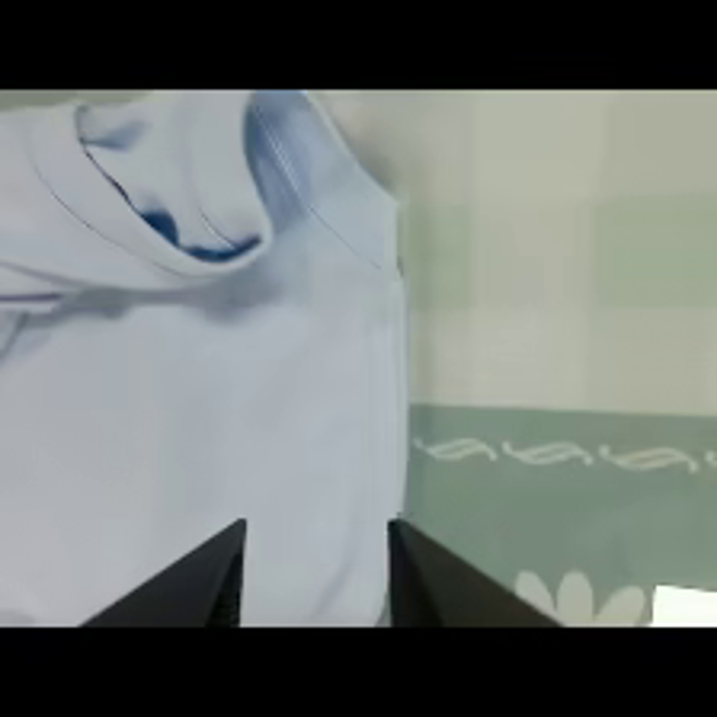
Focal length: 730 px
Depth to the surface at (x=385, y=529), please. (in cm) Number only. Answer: 32.4
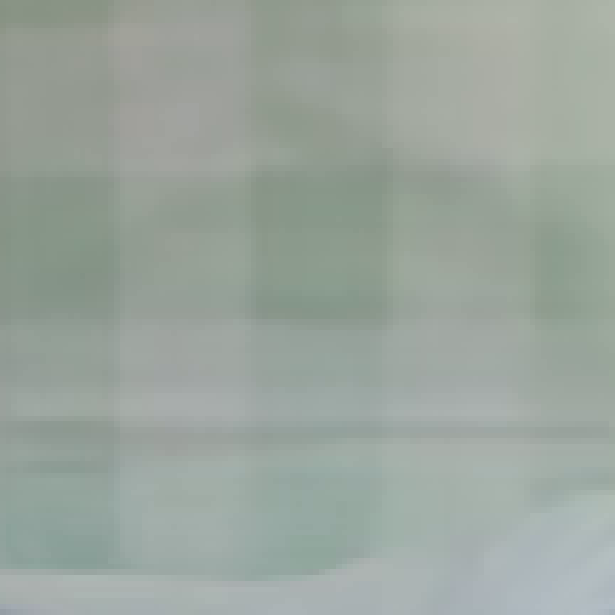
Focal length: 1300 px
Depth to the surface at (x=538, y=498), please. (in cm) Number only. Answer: 35.3
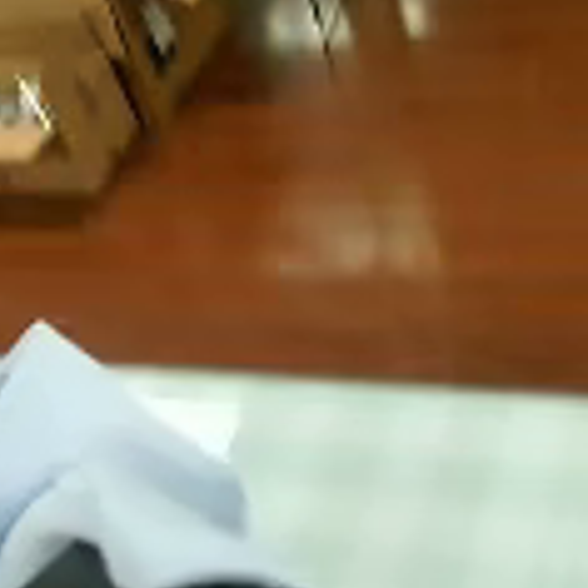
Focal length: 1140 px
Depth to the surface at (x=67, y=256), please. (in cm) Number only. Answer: 187.7
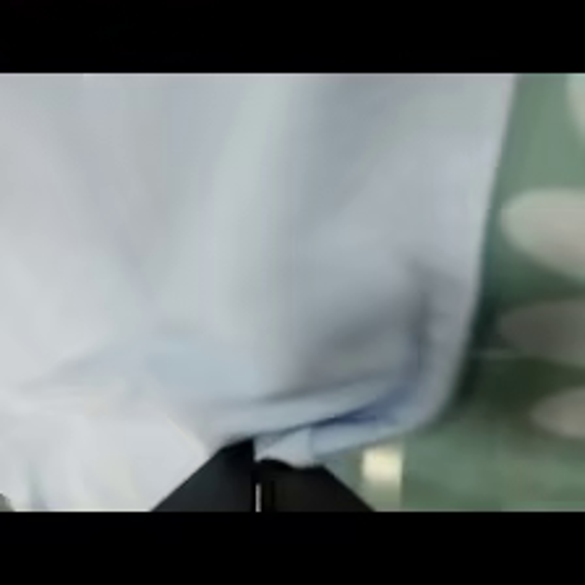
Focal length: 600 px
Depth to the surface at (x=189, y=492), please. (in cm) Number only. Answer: 14.0
